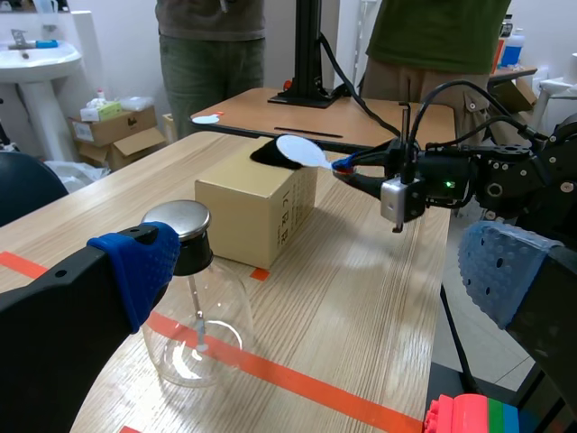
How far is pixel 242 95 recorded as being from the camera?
1.133m

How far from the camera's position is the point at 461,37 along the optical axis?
3.376ft

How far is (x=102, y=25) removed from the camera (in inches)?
79.90

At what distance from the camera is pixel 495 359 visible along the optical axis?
3.856ft

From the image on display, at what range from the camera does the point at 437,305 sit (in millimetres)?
394

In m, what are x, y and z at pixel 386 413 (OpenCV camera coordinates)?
(0.079, 0.157, 0.290)

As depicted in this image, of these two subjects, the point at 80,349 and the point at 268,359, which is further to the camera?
the point at 268,359

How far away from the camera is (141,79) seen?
2312 mm

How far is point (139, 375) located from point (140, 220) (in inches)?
10.43

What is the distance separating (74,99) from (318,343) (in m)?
2.473

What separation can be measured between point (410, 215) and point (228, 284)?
20.3 cm

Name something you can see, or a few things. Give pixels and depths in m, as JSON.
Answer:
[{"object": "coloured block", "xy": [469, 415], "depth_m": 0.249}, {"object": "flask", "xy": [194, 311], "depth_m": 0.273}]

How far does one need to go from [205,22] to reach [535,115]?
69.21 inches

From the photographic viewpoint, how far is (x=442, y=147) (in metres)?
0.399

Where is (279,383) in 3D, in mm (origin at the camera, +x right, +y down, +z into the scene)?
(-10, 141, 311)

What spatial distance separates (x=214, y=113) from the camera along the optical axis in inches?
37.88

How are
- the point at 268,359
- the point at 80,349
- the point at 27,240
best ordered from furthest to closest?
the point at 27,240
the point at 268,359
the point at 80,349

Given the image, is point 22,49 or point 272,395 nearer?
point 272,395
